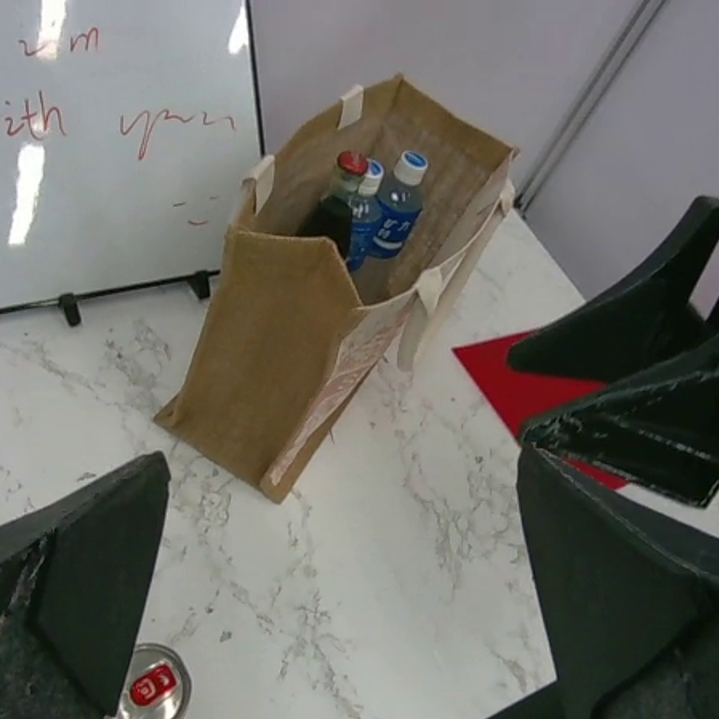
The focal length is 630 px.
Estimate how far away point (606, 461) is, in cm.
26.8
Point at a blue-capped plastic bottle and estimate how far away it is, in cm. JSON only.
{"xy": [399, 196], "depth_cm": 65.9}
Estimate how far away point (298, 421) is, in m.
0.496
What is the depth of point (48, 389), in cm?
58.5
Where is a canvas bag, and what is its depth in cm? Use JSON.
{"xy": [290, 345], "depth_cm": 48.7}
